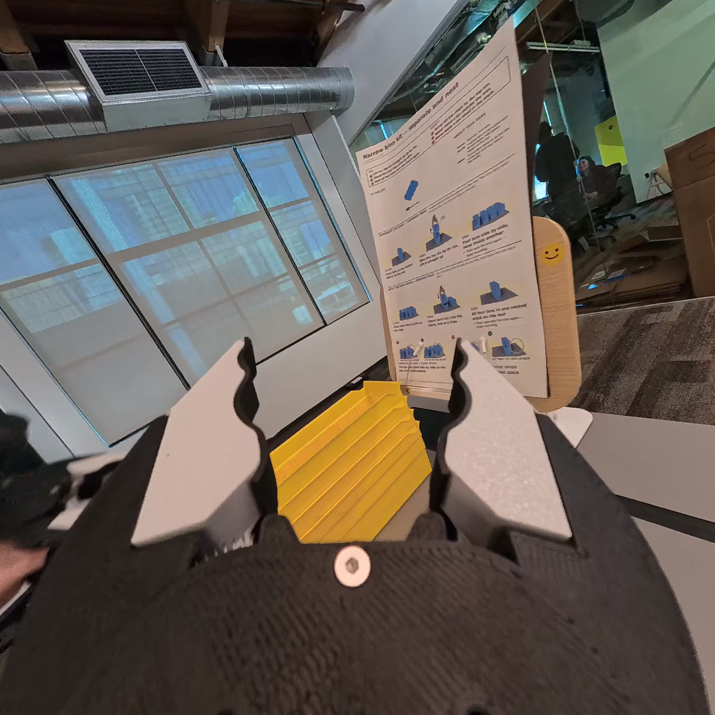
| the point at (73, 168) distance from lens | 238.0 cm |
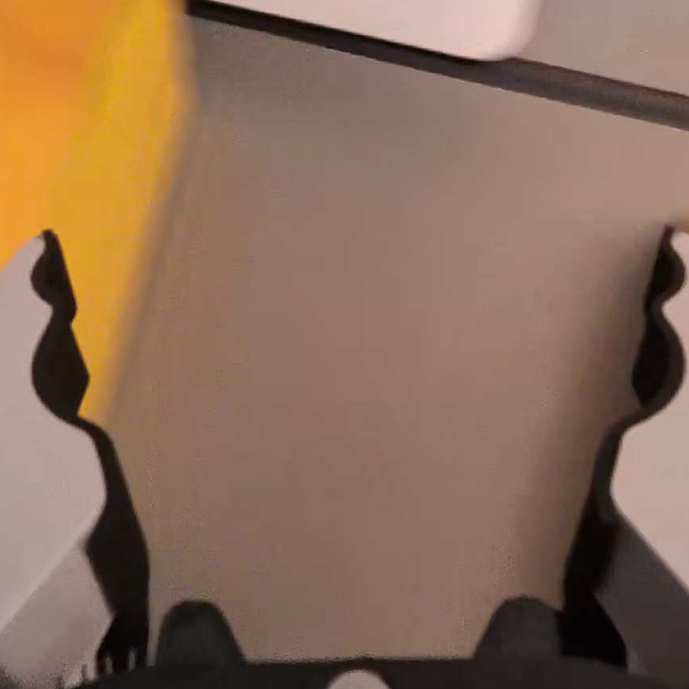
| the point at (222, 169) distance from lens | 36.5 cm |
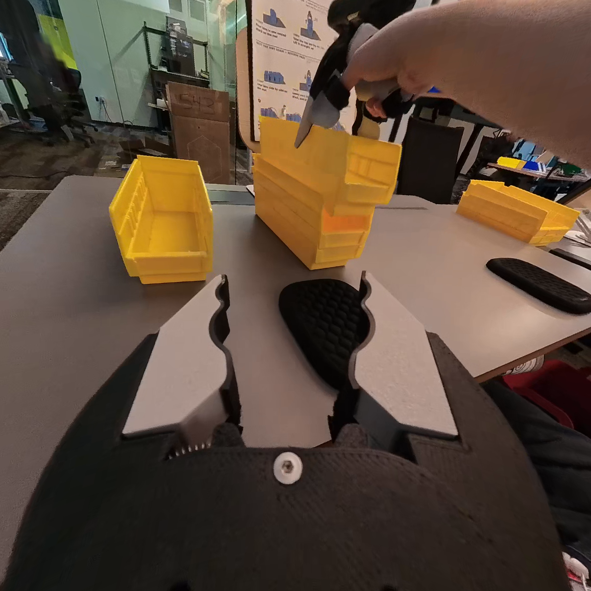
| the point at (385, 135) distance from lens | 342.1 cm |
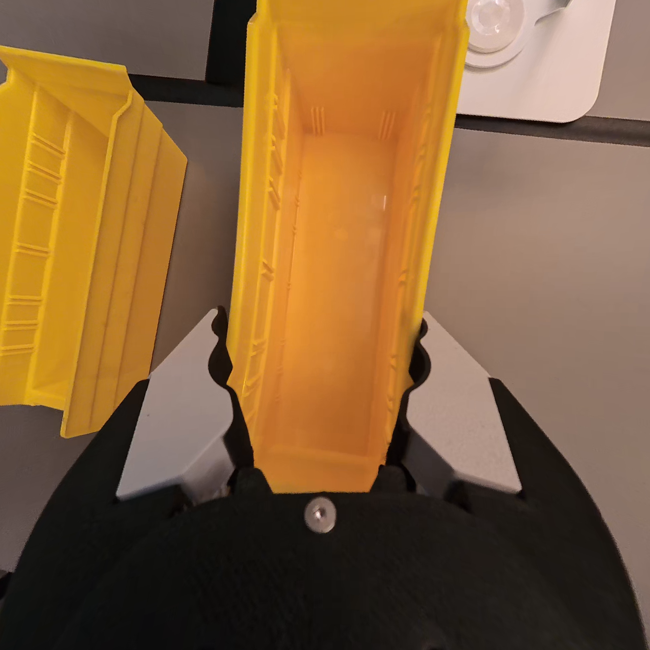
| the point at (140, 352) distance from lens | 28.3 cm |
